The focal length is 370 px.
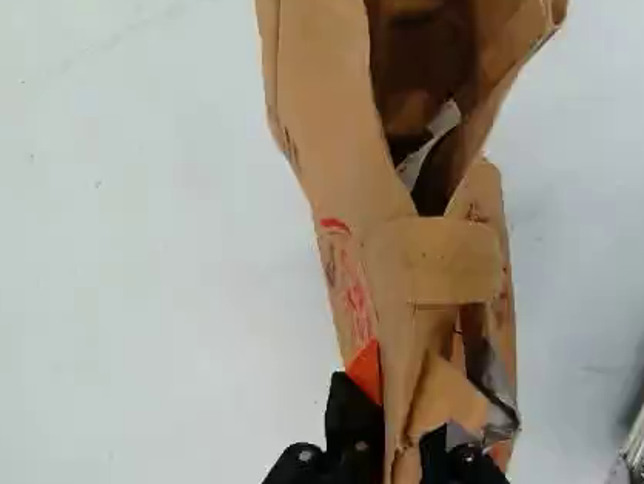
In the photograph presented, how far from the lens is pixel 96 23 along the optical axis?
524 mm

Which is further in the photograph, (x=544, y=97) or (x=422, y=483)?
(x=544, y=97)

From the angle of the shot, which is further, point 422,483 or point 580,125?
point 580,125

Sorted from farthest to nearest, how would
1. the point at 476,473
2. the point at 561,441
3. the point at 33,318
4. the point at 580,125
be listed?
the point at 33,318, the point at 561,441, the point at 580,125, the point at 476,473

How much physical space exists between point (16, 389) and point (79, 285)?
0.246 metres

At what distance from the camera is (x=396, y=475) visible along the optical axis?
0.343 ft

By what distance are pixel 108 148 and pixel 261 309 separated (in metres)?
0.283

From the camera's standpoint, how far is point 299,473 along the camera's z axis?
0.365ft

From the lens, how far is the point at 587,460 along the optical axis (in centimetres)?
49.2

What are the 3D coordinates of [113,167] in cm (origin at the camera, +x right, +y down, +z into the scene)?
(-26.9, -9.3, 55.5)

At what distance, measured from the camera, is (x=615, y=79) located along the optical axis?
41.2 centimetres

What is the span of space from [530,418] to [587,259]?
0.261 metres

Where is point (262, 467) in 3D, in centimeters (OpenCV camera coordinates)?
(-10.4, 38.8, 60.6)

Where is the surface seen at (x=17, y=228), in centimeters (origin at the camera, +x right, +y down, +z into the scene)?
(-42.6, -1.3, 60.2)

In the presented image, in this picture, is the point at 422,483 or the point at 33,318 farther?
the point at 33,318

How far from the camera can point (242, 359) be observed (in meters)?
0.573

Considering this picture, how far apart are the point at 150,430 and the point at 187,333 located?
0.673 ft

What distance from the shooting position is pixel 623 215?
1.414 feet

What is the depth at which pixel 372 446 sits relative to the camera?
118 mm

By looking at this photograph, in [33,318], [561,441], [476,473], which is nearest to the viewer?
[476,473]

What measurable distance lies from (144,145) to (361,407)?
0.505 meters

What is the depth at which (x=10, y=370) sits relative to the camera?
2.164 ft

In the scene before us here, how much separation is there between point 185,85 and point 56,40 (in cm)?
16.6
